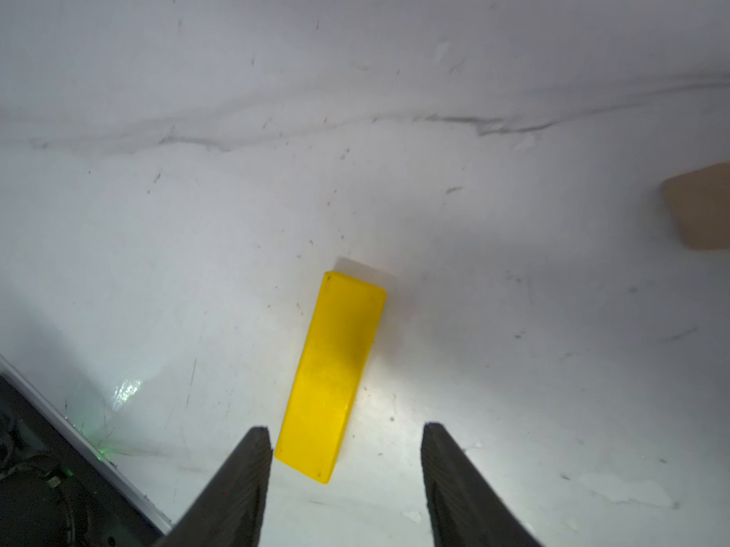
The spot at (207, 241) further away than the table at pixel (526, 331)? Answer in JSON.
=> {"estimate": true}
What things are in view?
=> A yellow block, part of a tan object, black gripper fingers, a pale surface, and dark equipment in the corner
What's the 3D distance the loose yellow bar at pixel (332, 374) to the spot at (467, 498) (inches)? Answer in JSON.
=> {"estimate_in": 3.5}
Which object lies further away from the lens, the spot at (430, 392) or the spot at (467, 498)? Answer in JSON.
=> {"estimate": "spot at (430, 392)"}
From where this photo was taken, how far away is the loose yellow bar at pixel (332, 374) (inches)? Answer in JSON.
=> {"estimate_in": 5.8}
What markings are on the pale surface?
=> Dark, vein-like streaks and specks
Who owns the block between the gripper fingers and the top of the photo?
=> The photo can't show that.
